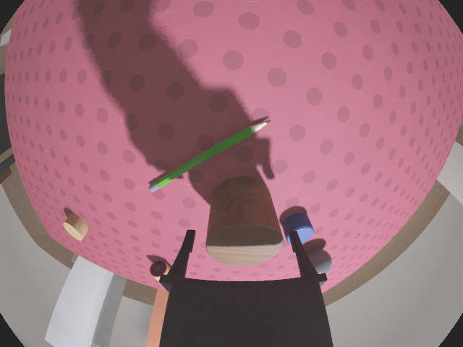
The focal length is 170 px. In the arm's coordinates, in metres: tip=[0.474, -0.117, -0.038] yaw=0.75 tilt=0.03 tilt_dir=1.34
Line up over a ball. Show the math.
Ball: pixel (320, 260)
Going straight down, the gripper lands at: (240, 197)
Offset right in the picture ≈ 0.116 m
Offset up in the picture ≈ -0.093 m
Picture right, in the arm's axes = (cos(yaw), sin(yaw)) = (cos(0.75), sin(0.75)) = (0.732, 0.682)
Picture up, in the arm's axes = (-sin(yaw), cos(yaw)) = (-0.682, 0.732)
Move = offset right · picture right + offset up · picture up = 0.116 · (0.732, 0.682) + (-0.093) · (-0.682, 0.732) = (0.148, 0.011) m
Target = tip + move = (0.474, -0.117) + (0.148, 0.011) = (0.622, -0.106) m
Length of the move = √(0.148² + 0.011²) = 0.148 m
Lined up before moving (within 0.02 m)? 0.148 ≥ 0.02, so no
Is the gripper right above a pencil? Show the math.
Pencil: pixel (207, 155)
Going straight down, the gripper lands at: (240, 197)
Offset right in the picture ≈ -0.029 m
Offset up in the picture ≈ 0.047 m
Picture right, in the arm's axes = (cos(yaw), sin(yaw)) = (cos(0.75), sin(0.75)) = (0.732, 0.682)
Picture up, in the arm's axes = (-sin(yaw), cos(yaw)) = (-0.682, 0.732)
Move = offset right · picture right + offset up · picture up = -0.029 · (0.732, 0.682) + 0.047 · (-0.682, 0.732) = (-0.053, 0.015) m
Target = tip + move = (0.474, -0.117) + (-0.053, 0.015) = (0.421, -0.102) m
Length of the move = √((-0.053)² + 0.015²) = 0.055 m
Lined up (within 0.02 m)? 0.055 ≥ 0.02, so no
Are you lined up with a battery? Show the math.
Battery: pixel (158, 269)
Going straight down, the gripper lands at: (240, 197)
Offset right in the picture ≈ -0.118 m
Offset up in the picture ≈ -0.140 m
Picture right, in the arm's axes = (cos(yaw), sin(yaw)) = (cos(0.75), sin(0.75)) = (0.732, 0.682)
Picture up, in the arm's axes = (-sin(yaw), cos(yaw)) = (-0.682, 0.732)
Move = offset right · picture right + offset up · picture up = -0.118 · (0.732, 0.682) + (-0.140) · (-0.682, 0.732) = (0.009, -0.183) m
Target = tip + move = (0.474, -0.117) + (0.009, -0.183) = (0.483, -0.300) m
Length of the move = √(0.009² + (-0.183)²) = 0.183 m
Lined up (within 0.02 m)? 0.183 ≥ 0.02, so no
